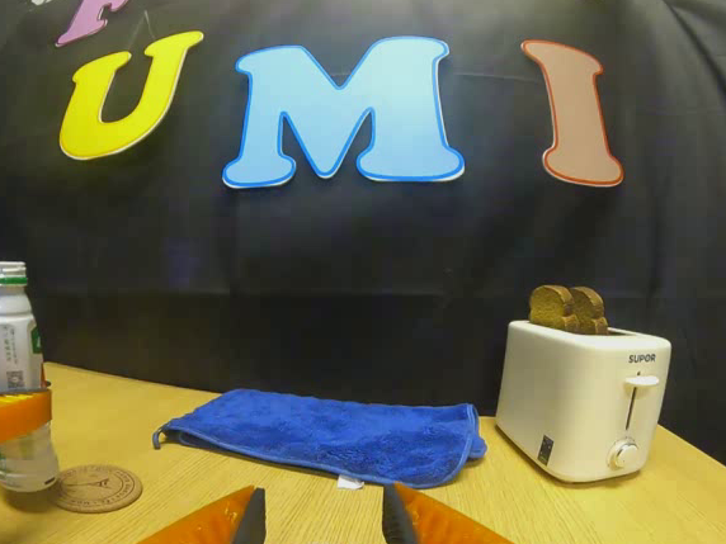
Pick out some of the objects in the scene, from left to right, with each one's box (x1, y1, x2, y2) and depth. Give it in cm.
round wooden coaster: [52, 465, 142, 514], 30.1 cm
yellow letter U: [58, 30, 203, 160], 62.2 cm
blue towel: [154, 389, 486, 488], 38.1 cm
blue letter M: [223, 37, 465, 188], 53.6 cm
white toaster: [495, 321, 671, 482], 30.1 cm

